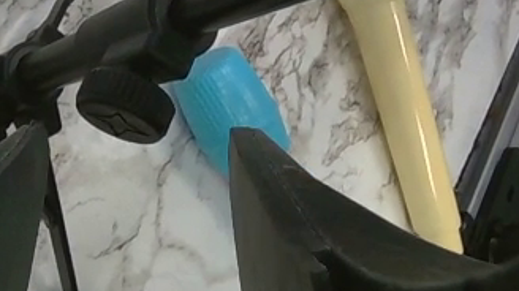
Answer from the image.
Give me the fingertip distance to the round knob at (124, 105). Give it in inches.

approx. 0.8 inches

